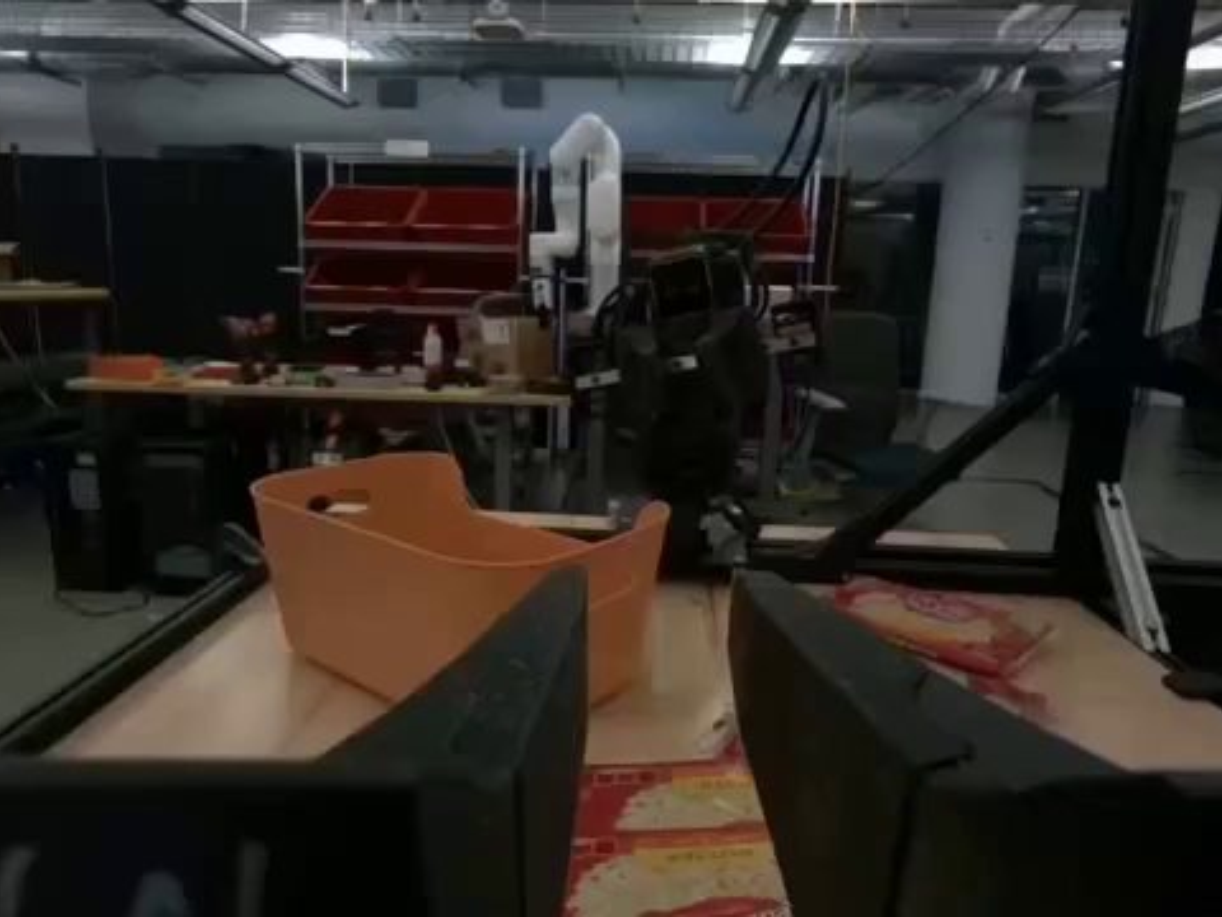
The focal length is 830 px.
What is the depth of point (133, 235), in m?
3.862
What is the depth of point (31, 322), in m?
3.358
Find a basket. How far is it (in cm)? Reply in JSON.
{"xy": [400, 574], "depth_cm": 49.2}
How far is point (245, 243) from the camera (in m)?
3.843
